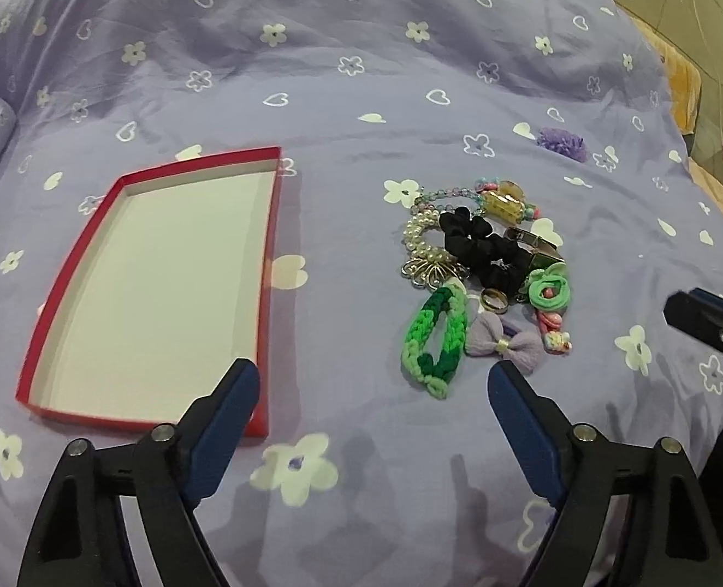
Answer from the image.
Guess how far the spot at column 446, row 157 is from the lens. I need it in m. 0.358 m
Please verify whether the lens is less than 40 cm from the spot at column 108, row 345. Yep
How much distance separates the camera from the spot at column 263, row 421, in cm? 16.7 cm
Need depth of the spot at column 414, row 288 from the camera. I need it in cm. 24.7 cm
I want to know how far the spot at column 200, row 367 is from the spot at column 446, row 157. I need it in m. 0.330 m
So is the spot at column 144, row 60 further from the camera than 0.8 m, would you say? Nope
